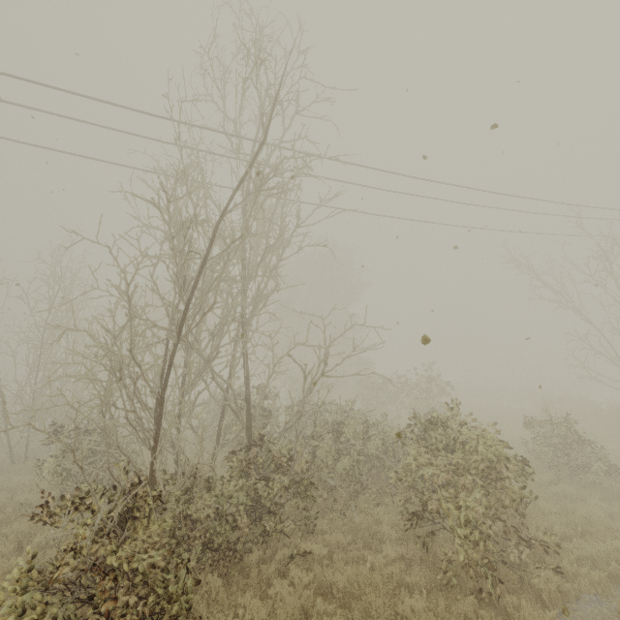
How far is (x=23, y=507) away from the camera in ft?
28.7

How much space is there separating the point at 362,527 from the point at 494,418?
18978 millimetres

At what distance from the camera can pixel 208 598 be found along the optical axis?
5.71 metres

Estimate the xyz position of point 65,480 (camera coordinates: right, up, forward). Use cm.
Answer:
(-705, -490, 894)

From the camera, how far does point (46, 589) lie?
4.07 m

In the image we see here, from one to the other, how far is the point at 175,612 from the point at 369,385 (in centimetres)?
1992

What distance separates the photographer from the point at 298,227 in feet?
29.6

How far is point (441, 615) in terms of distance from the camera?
484cm

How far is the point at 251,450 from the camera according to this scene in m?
7.65

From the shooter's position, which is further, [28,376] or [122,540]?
[28,376]

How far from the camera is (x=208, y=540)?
6.14 meters

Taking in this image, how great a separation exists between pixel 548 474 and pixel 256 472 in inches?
407

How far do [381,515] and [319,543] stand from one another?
2058mm

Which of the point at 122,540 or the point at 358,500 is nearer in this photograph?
the point at 122,540

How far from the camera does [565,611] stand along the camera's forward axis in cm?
254

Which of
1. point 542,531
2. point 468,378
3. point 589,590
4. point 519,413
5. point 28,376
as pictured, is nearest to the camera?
point 589,590

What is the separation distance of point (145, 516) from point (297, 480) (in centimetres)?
348

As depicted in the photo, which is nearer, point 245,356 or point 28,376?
point 245,356

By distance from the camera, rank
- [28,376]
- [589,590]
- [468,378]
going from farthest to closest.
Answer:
[468,378], [28,376], [589,590]

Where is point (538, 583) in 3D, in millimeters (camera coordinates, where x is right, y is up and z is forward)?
(4143, -4969, 5629)

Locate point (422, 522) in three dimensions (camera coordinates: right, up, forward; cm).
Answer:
(267, -503, 734)
